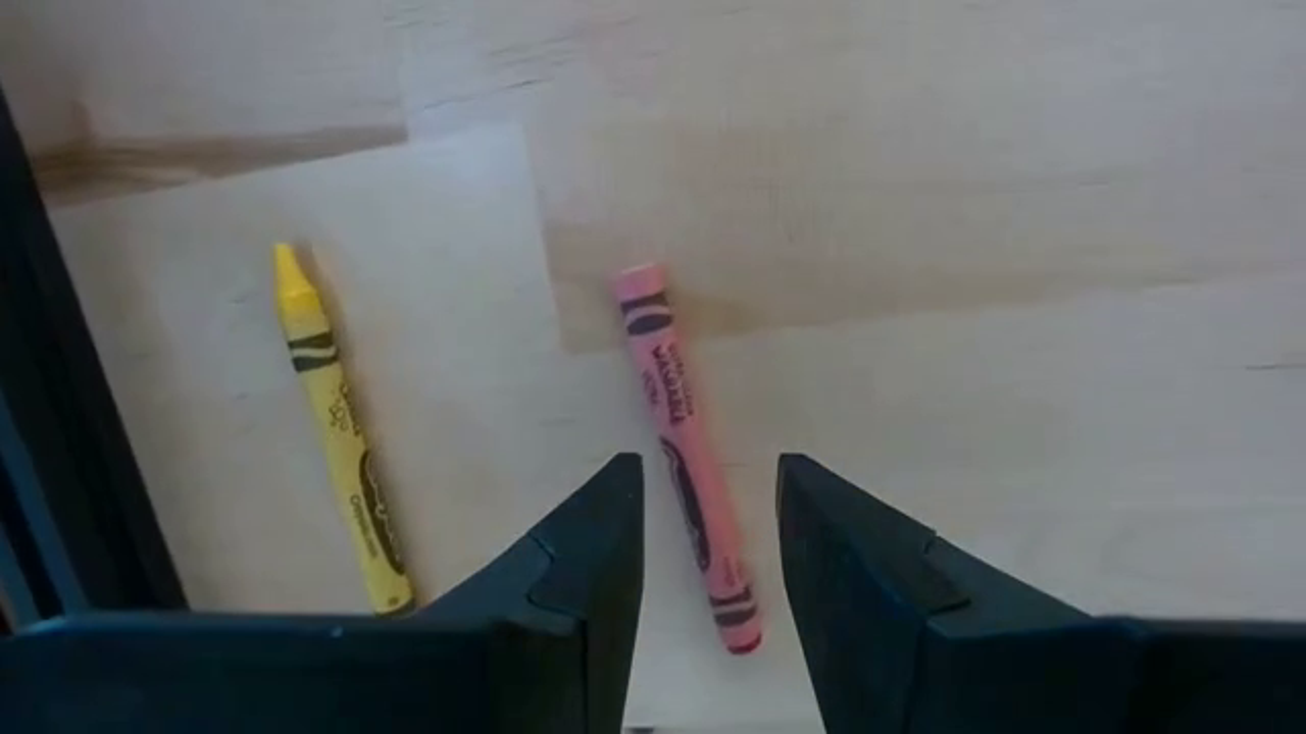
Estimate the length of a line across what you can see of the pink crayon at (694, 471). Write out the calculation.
True span ≈ 8.3 cm
Edges: (634, 270), (749, 651)
Span in the image = √((749 - 634)² + (651 - 270)²) = 398 px
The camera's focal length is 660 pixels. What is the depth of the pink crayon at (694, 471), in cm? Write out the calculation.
Depth = focal length · true span / span in the image = 660 · 8.3 / 398 = 13.8 cm
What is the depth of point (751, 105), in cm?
11.5
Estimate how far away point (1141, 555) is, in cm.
12.5
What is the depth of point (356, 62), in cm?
12.4
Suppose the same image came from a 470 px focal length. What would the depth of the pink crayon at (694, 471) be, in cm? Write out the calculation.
Depth = focal length · true span / span in the image = 470 · 8.3 / 398 = 9.8 cm
